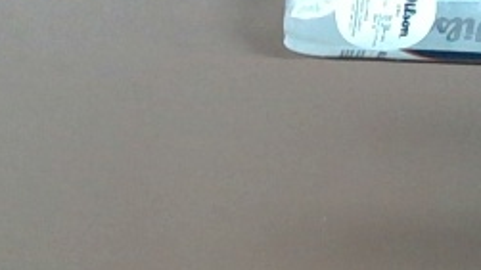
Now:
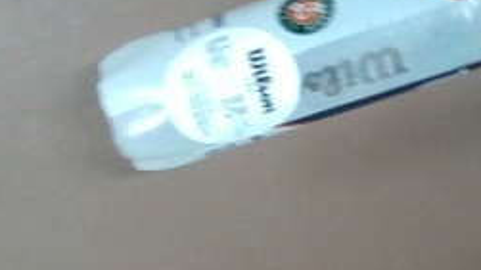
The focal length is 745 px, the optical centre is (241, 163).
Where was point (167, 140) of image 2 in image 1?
[323, 29]
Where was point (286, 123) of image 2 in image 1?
[409, 50]
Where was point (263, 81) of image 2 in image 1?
[409, 11]
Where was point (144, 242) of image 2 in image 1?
[252, 109]
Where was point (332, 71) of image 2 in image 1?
[458, 23]
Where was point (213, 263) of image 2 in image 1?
[297, 143]
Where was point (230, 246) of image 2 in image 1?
[315, 135]
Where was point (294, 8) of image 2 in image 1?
out of view
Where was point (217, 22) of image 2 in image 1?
out of view
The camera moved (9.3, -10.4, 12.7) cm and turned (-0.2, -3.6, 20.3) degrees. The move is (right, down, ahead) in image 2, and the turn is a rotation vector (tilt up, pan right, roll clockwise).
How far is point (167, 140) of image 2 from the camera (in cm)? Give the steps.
Same point in image 1: (323, 29)
Lens distortion: small
Without the rotation = (323, 29) rotated by (0.2, 3.6, -20.3) degrees = (317, -3)
Disparity in x = 317 - 167 = 150 px
Pixels from centre = 317 - 241 = 76 px
Depth = (focal length * move right - pixels from centre * move ahead) / disparity = (745 * 9.3 - 76 * 12.7) / 150 = (6928.5 - 965.2) / 150 = 5963.3 / 150 = 39.8 cm
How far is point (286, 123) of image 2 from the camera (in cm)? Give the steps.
Same point in image 1: (409, 50)
Lens distortion: small
Without the rotation = (409, 50) rotated by (0.2, 3.6, -20.3) degrees = (407, -15)
Disparity in y = -15 - 123 = -138 px
Pixels from centre = -15 - 163 = -178 px
Depth = (focal length * move down - pixels from centre * move ahead) / disparity = (745 * (-10.4) - (-178) * 12.7) / (-138) = (-7748 - (-2260.6)) / (-138) = -5487.4 / (-138) = 39.8 cm
